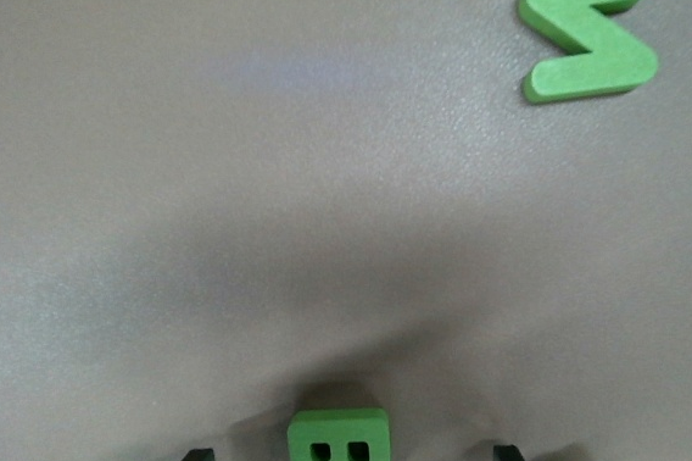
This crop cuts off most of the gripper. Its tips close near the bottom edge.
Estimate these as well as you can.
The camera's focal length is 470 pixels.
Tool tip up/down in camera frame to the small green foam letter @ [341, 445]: up
